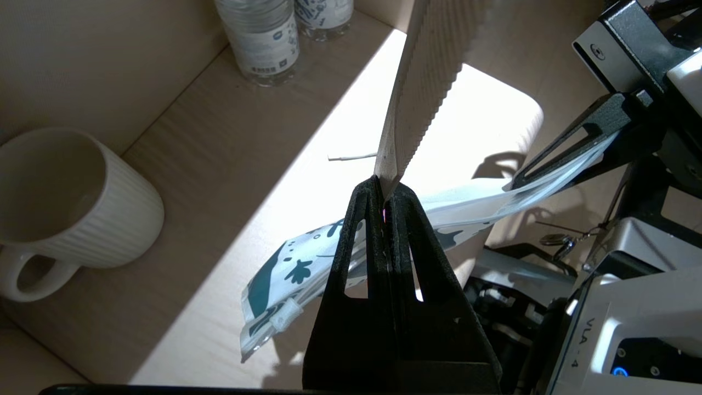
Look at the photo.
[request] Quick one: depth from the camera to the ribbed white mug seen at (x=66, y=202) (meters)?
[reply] 0.29 meters from the camera.
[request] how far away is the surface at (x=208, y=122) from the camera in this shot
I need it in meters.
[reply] Around 0.37 meters.
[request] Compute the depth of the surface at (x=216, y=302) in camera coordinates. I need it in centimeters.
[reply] 31 centimeters.
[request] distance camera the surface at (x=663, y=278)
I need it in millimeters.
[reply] The camera is 333 millimeters from the surface at (x=663, y=278).
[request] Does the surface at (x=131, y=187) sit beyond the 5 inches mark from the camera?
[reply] yes
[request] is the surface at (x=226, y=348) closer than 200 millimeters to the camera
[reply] no
